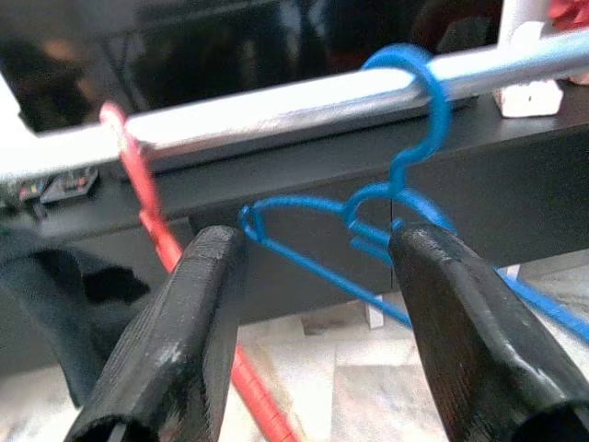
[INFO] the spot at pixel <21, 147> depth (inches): 7.8
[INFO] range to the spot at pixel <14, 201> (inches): 31.2
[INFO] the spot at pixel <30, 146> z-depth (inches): 7.7
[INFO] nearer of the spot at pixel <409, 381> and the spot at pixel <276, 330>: spot at pixel <409, 381>
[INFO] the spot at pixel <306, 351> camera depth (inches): 40.2
